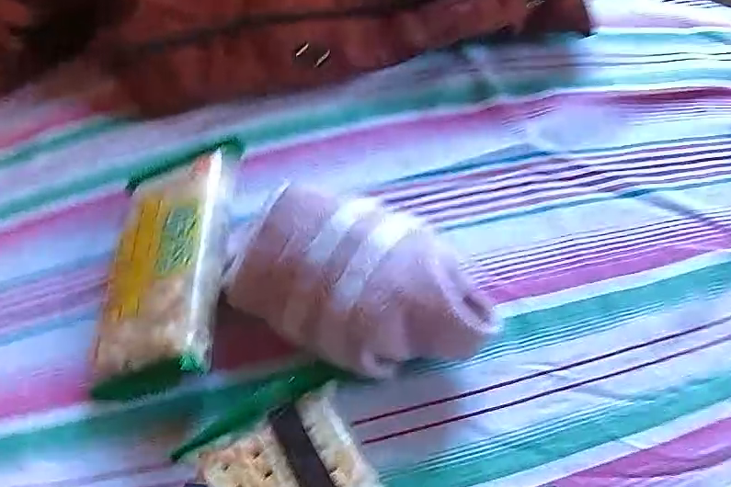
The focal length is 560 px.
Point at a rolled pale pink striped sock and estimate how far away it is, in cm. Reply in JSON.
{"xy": [361, 280], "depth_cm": 17.4}
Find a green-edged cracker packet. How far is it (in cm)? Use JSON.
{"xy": [168, 271], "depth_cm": 19.5}
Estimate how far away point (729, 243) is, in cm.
22.6
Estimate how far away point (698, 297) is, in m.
0.21
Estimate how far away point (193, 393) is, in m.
0.20
